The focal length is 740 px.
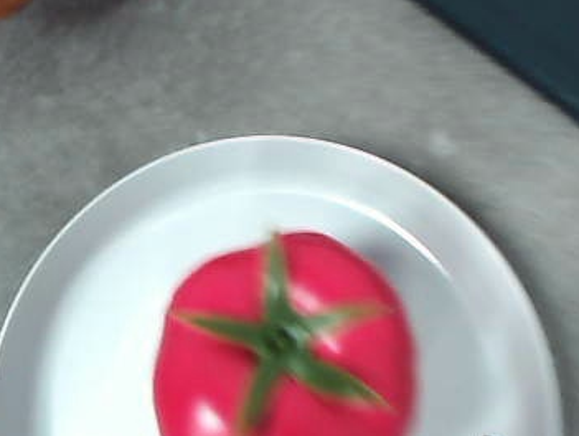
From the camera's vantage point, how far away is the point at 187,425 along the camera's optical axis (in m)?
0.195

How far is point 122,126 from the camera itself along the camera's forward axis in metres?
0.294

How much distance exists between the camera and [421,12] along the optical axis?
0.285 m

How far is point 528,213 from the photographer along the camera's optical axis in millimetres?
255

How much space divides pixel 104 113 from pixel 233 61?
0.181 feet

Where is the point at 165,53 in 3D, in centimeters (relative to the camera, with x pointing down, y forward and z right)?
(-6.5, 30.0, -4.9)

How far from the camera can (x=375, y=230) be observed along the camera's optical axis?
25.7cm

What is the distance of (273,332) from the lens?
195 mm

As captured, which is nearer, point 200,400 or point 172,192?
point 200,400

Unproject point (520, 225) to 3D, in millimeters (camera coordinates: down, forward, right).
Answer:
(3, 255, 76)

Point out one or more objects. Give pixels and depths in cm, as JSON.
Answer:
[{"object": "plate", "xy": [88, 388], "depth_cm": 25.9}, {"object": "tomato", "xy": [284, 374], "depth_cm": 19.2}]

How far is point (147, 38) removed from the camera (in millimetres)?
304

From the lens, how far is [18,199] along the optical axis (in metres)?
0.292

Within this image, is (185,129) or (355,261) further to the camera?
(185,129)

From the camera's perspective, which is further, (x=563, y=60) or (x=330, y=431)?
(x=563, y=60)

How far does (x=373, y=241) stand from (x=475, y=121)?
0.183 ft

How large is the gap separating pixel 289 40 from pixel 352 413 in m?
0.155

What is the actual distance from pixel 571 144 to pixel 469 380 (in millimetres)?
87
